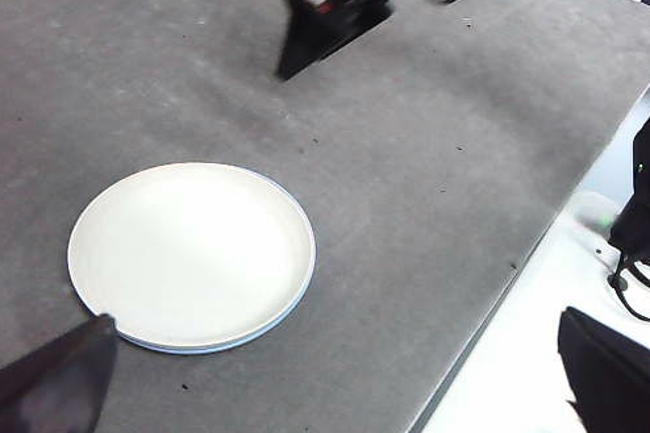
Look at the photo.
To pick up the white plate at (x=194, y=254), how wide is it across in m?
0.212 m
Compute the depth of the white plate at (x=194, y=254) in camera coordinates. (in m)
0.543 m
